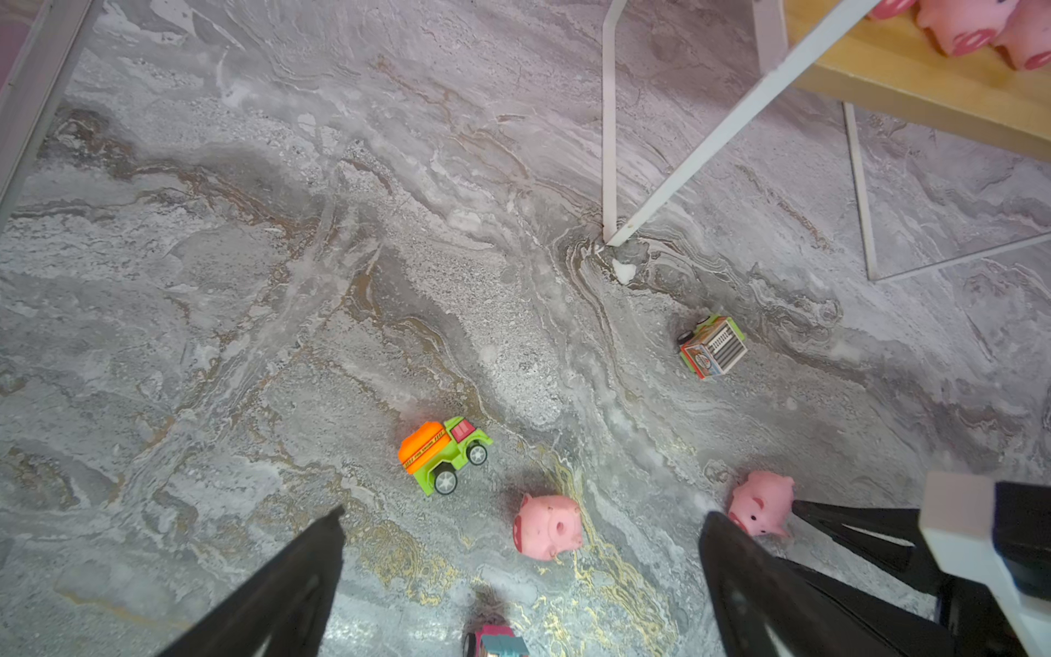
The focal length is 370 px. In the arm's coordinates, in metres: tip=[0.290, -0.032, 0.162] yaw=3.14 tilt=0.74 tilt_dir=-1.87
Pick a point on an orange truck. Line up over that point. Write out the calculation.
Orange truck: pixel (439, 448)
Spot straight below the gripper: (467, 466)
Offset right in the picture ≈ -0.016 m
Offset up in the picture ≈ 0.010 m
Picture right, in the arm's axes = (cos(yaw), sin(yaw)) = (cos(3.14), sin(3.14)) = (-1.000, 0.002)
Picture up, in the arm's axes = (-sin(yaw), cos(yaw)) = (-0.002, -1.000)
Move = offset right * picture right + offset up * picture up = -0.016 * (-1.000, 0.002) + 0.010 * (-0.002, -1.000) = (0.016, -0.010) m
Target = tip + move = (0.290, -0.032) + (0.016, -0.010) = (0.306, -0.042) m
Distance to move = sqrt(0.016^2 + (-0.010)^2) = 0.019 m
Lined up to begin with (within 0.02 m)? 0.019 < 0.02, so yes
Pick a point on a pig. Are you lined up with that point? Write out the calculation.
Pig: pixel (761, 505)
Spot straight below the gripper: (467, 466)
Offset right in the picture ≈ 0.214 m
Offset up in the picture ≈ -0.035 m
Picture right, in the arm's axes = (cos(yaw), sin(yaw)) = (cos(3.14), sin(3.14)) = (-1.000, 0.002)
Picture up, in the arm's axes = (-sin(yaw), cos(yaw)) = (-0.002, -1.000)
Move = offset right * picture right + offset up * picture up = 0.214 * (-1.000, 0.002) + (-0.035) * (-0.002, -1.000) = (-0.214, 0.035) m
Target = tip + move = (0.290, -0.032) + (-0.214, 0.035) = (0.076, 0.003) m
Distance to move = sqrt((-0.214)^2 + 0.035^2) = 0.217 m
Lined up (within 0.02 m)? 0.217 >= 0.02, so no
